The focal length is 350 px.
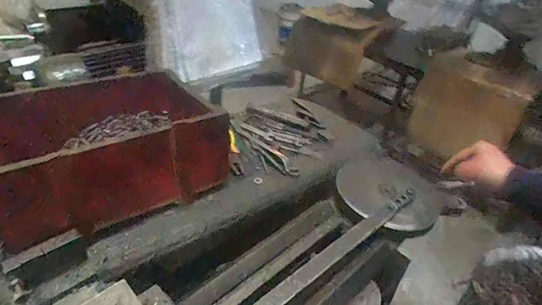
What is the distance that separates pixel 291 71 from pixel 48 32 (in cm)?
73.1

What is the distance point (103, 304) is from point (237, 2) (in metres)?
0.724

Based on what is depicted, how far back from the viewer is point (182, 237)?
1.949 ft

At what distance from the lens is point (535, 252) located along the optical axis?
2.368 feet

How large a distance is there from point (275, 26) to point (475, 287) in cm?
74.5

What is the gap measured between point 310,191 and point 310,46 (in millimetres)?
405

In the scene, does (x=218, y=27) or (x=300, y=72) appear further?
(x=300, y=72)

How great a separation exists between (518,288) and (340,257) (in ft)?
1.390

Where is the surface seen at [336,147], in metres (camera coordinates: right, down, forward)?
(0.162, -0.013, 0.866)

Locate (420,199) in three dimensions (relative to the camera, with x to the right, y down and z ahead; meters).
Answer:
(0.280, 0.088, 0.659)

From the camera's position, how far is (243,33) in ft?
2.876

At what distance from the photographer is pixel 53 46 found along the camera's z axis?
1.076 meters

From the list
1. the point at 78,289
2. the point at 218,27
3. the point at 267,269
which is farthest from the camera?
the point at 218,27

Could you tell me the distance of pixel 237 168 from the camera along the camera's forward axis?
0.738 metres

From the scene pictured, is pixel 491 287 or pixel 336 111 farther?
pixel 336 111

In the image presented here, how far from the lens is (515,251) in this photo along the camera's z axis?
733 millimetres

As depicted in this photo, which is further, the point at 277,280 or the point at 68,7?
the point at 68,7

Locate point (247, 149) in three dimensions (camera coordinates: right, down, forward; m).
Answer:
(-0.054, -0.008, 0.801)

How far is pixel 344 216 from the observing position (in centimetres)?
64.7

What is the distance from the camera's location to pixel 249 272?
0.529 m

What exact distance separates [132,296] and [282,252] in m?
0.245

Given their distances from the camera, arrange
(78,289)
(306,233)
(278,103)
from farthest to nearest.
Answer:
(278,103)
(306,233)
(78,289)

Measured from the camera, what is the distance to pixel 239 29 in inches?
34.29
